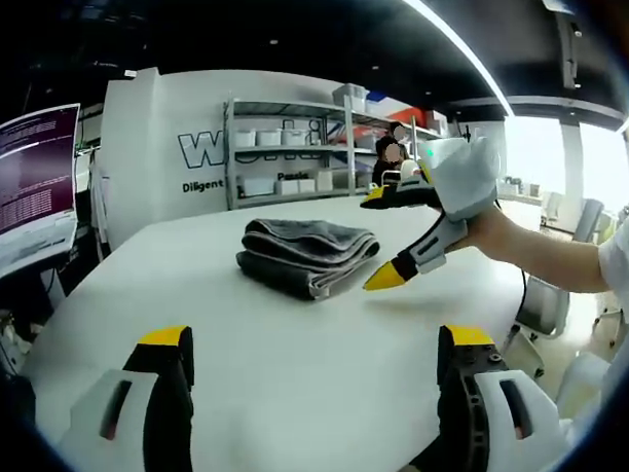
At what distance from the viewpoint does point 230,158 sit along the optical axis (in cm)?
199.6

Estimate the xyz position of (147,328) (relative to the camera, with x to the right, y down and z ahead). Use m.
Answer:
(-0.198, 0.110, 0.184)

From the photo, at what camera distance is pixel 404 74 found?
2842mm

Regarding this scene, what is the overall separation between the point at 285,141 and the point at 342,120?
1346 mm

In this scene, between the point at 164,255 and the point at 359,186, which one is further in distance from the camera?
the point at 359,186

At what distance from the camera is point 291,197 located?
2.648m

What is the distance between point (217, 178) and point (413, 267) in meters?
2.784

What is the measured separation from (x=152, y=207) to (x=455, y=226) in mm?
2810

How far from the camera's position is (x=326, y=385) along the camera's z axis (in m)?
0.137

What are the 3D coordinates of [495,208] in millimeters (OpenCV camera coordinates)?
(196, -29, 173)

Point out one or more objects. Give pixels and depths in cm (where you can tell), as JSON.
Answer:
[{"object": "grey towel", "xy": [305, 254], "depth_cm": 27.4}, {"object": "monitor", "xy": [24, 183]}, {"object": "office chair", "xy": [542, 306]}, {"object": "white table", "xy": [290, 378], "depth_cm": 14.4}]

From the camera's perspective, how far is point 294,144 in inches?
99.68

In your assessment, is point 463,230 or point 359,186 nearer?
point 463,230

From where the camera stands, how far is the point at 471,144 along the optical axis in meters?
0.135

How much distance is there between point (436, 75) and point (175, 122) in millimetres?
4386

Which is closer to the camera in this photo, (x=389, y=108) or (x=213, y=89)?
(x=213, y=89)

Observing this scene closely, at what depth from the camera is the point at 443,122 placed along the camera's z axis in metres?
4.246

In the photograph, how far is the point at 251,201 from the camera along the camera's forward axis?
235.4 cm
